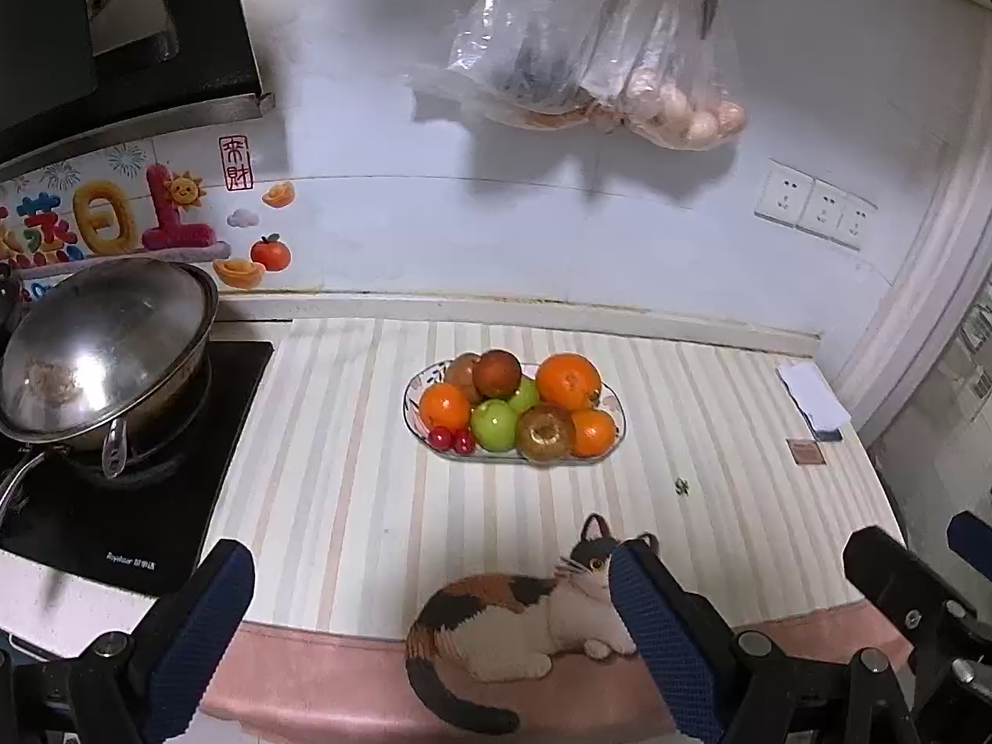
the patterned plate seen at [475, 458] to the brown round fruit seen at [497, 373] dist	10.4 cm
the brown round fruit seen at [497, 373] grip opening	5.6 cm
